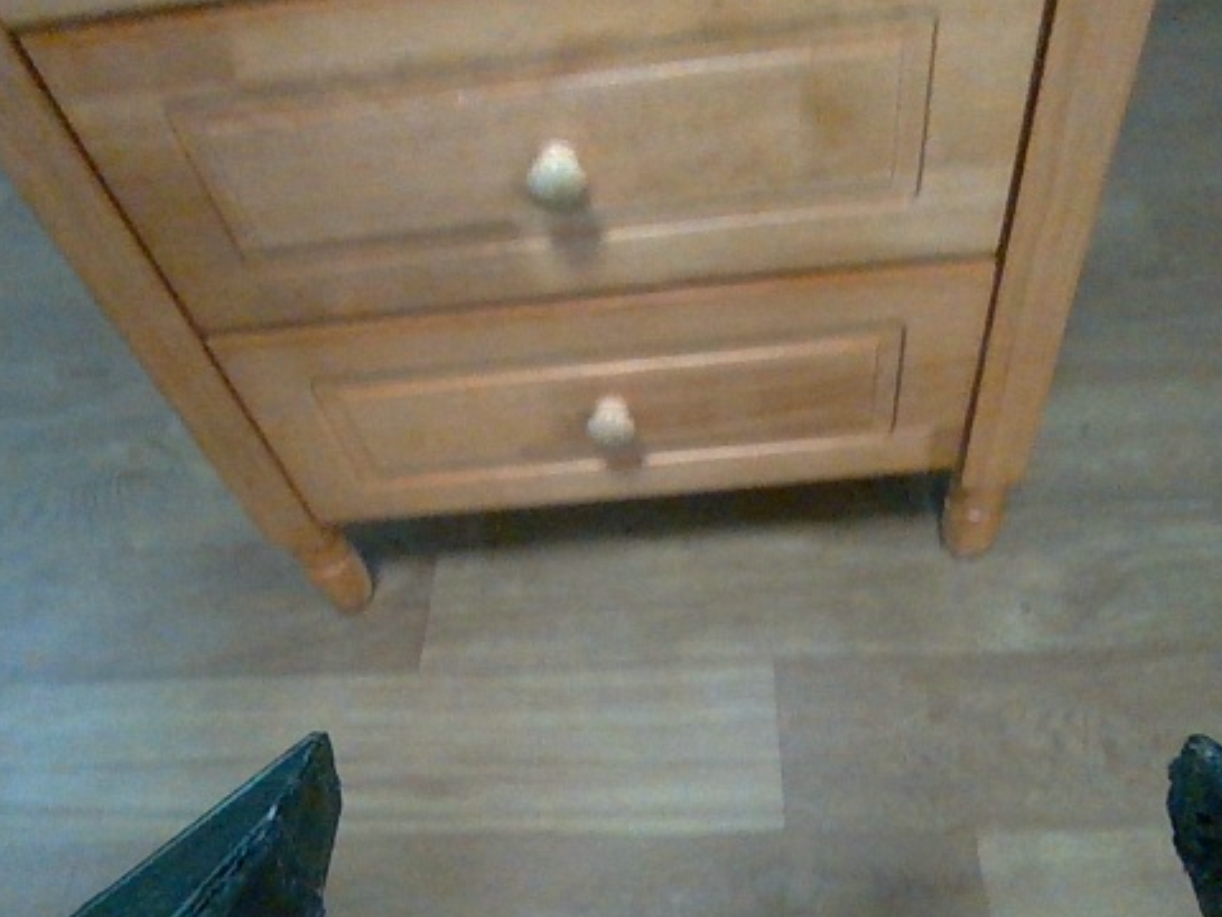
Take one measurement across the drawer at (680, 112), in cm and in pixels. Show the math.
Actual size ≈ 36.4 cm
Edge pixels: (104, 173), (1030, 76)
Size in the image = √((1030 − 104)² + (173 − 76)²) = 931 px
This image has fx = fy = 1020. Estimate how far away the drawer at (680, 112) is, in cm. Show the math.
Depth = focal length × actual size ÷ size in the image = 1020 × 36.4 ÷ 931 = 39.9 cm
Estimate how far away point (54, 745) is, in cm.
64.9
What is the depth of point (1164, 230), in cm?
80.3
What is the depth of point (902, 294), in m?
0.466
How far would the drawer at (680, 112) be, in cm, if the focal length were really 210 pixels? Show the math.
Depth = focal length × actual size ÷ size in the image = 210 × 36.4 ÷ 931 = 8.2 cm
